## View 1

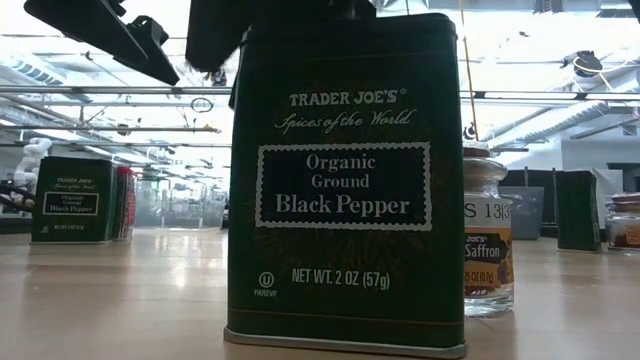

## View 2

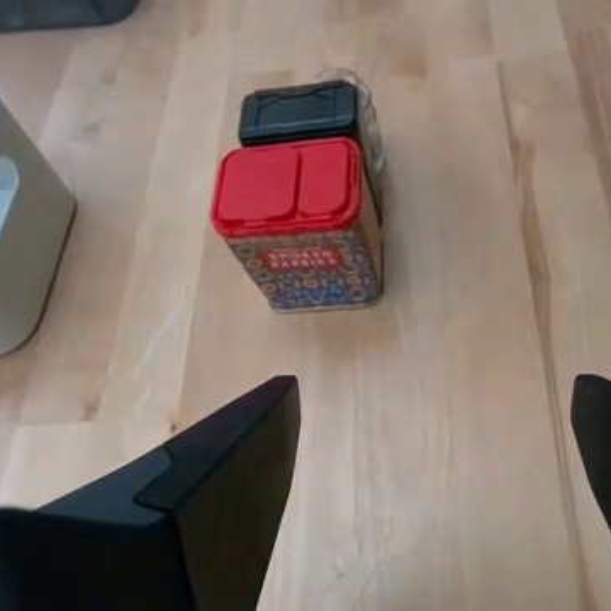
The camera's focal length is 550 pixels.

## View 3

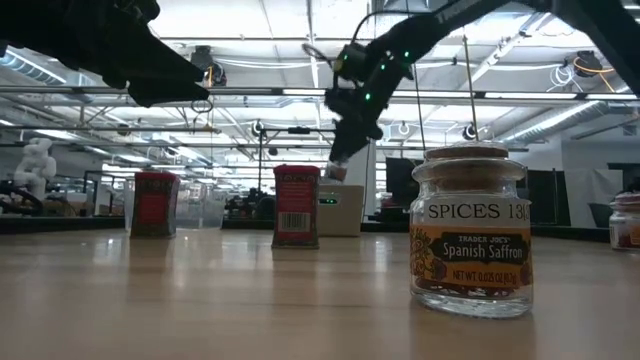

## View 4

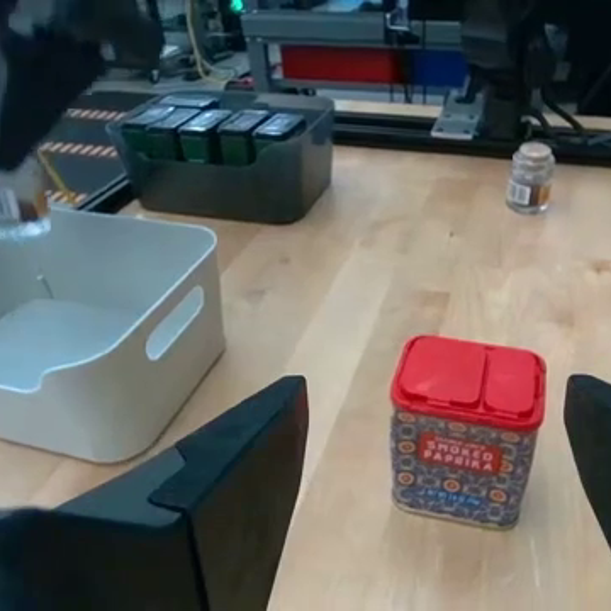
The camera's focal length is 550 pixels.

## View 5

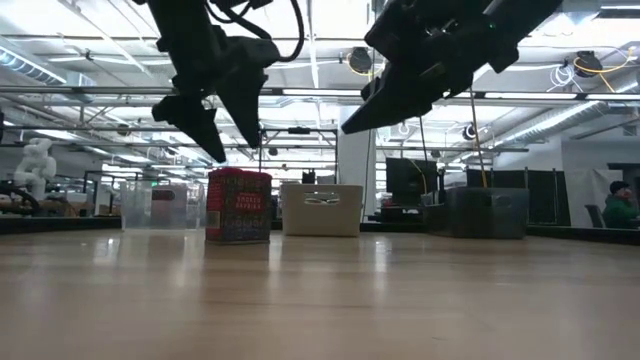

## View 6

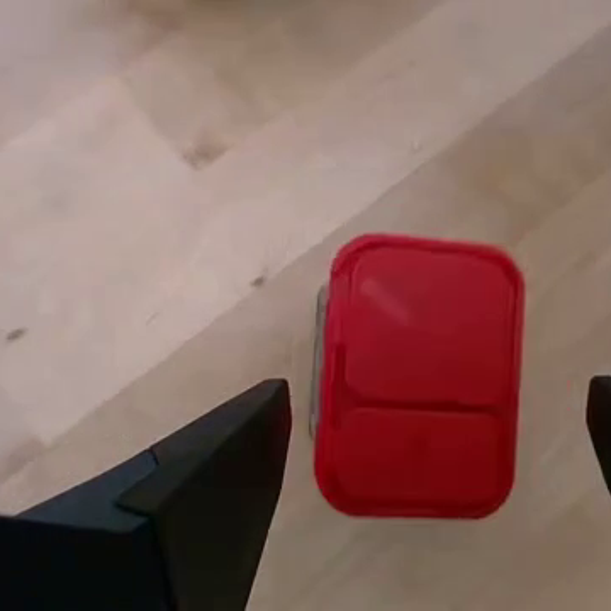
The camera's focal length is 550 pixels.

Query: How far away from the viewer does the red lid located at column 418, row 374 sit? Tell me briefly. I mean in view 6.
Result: The red lid located at column 418, row 374 sits about 12.6 centimeters away.
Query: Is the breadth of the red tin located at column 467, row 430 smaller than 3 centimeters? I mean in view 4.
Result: no
